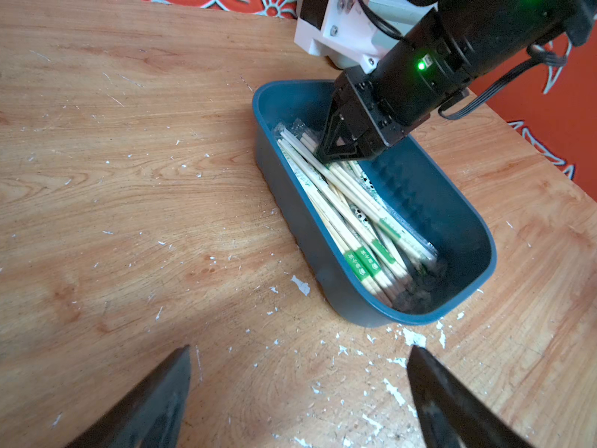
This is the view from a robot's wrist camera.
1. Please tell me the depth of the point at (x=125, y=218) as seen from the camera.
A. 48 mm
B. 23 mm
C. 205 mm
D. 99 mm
C.
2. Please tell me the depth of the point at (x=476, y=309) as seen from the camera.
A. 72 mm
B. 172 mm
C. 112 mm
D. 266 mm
D.
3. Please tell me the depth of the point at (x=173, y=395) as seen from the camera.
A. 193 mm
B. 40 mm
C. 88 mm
C.
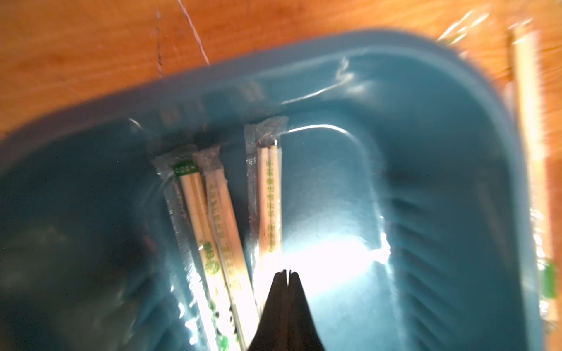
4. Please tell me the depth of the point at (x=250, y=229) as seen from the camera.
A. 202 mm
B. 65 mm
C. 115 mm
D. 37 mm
C.
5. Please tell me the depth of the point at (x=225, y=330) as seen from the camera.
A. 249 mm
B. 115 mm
B.
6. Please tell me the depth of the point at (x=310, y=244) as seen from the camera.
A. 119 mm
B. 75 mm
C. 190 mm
A.
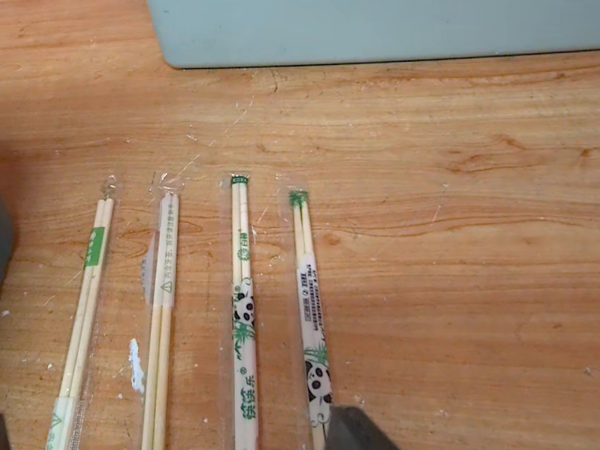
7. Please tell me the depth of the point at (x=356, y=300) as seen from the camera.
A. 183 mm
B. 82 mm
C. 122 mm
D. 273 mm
D.
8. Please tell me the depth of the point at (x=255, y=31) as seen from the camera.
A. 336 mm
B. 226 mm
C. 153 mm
A.
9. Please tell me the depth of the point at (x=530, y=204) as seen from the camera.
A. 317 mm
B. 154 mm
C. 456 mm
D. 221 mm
A.
